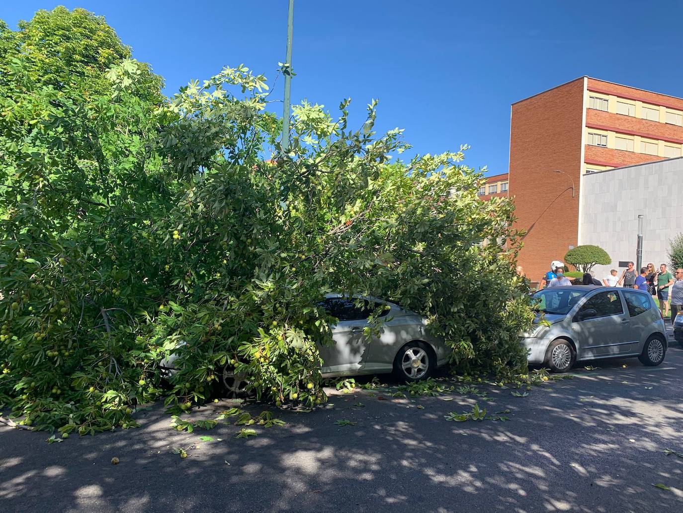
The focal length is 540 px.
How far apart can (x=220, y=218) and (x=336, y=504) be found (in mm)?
3323

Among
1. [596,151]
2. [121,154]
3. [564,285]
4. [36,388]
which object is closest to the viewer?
[36,388]

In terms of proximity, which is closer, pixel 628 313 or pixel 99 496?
pixel 99 496

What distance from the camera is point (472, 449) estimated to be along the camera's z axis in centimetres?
515

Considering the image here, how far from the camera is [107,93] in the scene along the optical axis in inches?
356

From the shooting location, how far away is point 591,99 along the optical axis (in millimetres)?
47969

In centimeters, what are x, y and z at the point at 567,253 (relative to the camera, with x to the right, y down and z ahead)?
(1701, -22, 4056)

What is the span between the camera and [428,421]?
19.7 feet

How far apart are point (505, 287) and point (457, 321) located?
88 centimetres

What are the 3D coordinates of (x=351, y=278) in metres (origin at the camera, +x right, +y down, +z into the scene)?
(0.12, 0.26, 6.39)

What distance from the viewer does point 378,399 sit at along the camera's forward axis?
693 centimetres

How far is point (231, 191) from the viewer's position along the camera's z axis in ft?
19.8

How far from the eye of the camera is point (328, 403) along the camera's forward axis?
265 inches

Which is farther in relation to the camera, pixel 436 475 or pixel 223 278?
pixel 223 278

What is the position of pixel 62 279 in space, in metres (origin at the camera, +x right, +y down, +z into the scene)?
(-2.81, 0.23, 5.45)

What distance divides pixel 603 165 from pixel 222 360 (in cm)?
4999

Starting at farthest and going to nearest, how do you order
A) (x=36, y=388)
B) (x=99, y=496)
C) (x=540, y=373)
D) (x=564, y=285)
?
(x=564, y=285) → (x=540, y=373) → (x=36, y=388) → (x=99, y=496)

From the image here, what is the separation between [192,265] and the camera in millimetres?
6559

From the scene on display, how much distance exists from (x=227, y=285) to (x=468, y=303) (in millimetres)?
3675

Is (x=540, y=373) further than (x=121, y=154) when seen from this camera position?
Yes

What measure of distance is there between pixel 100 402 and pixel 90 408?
12cm

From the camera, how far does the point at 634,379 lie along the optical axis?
28.2ft

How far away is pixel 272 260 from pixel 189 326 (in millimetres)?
1115
